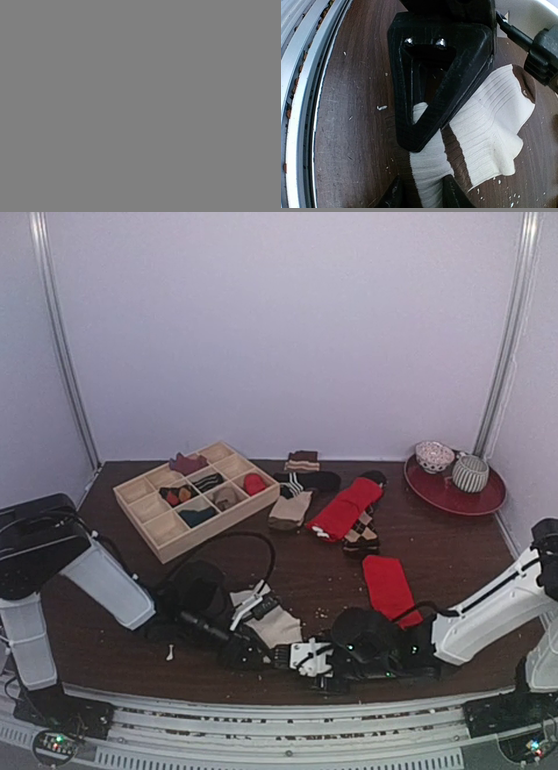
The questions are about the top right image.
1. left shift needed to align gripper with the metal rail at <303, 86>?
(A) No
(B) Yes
B
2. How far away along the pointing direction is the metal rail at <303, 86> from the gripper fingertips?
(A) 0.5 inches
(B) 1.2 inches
B
